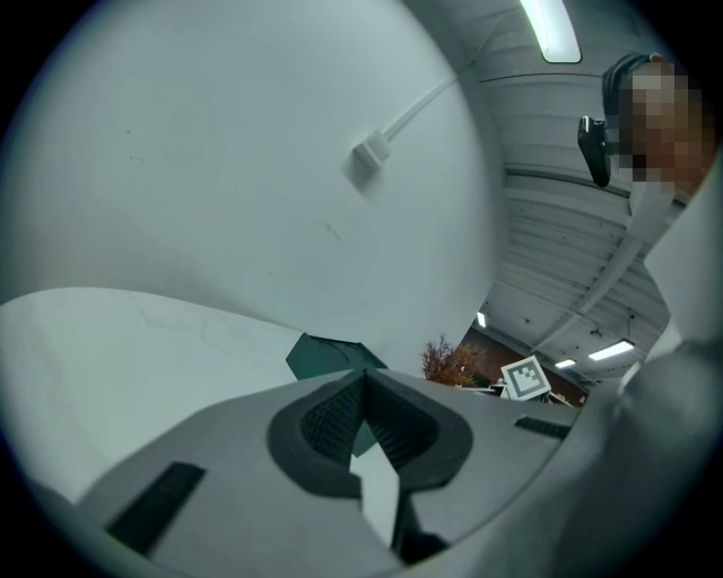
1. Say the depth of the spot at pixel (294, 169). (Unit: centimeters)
34.7 cm
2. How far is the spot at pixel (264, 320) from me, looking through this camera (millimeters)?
438 mm
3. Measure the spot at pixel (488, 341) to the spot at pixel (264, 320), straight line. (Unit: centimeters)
641.4 cm
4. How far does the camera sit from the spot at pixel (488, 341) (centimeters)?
475.0 cm
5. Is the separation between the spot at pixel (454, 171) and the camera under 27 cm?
No
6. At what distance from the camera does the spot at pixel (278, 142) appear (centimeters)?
30.0 cm
